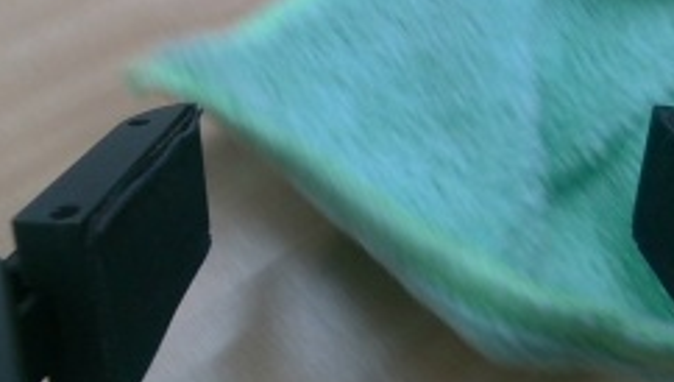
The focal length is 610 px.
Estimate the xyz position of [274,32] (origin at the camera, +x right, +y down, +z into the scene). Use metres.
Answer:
(-0.014, -0.036, 0.137)

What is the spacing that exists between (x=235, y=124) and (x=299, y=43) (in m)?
0.03

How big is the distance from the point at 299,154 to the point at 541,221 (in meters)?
0.05

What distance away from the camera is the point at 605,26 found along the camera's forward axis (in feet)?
0.43

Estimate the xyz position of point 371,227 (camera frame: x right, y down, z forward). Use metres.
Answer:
(0.006, 0.006, 0.106)

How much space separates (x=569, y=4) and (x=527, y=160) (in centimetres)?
4.3

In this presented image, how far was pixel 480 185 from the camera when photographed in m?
0.12

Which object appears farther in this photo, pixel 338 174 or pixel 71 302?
pixel 338 174

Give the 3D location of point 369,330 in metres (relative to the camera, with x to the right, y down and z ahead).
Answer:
(0.007, 0.029, 0.130)

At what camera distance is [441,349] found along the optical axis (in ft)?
0.42

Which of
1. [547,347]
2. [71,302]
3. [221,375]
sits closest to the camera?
[71,302]

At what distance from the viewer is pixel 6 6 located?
0.560ft

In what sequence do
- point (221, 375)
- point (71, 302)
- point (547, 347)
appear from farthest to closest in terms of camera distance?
point (221, 375), point (547, 347), point (71, 302)

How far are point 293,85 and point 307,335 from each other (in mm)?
53

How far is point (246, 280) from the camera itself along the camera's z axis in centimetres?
13.6

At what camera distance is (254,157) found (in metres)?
0.15

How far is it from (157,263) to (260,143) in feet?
0.13

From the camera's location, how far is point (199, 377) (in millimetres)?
128

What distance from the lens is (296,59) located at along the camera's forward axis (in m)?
0.13

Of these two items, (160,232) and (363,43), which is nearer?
(160,232)

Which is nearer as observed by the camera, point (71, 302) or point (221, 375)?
point (71, 302)

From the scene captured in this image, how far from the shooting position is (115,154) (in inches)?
3.45

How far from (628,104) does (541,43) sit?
2.5 centimetres
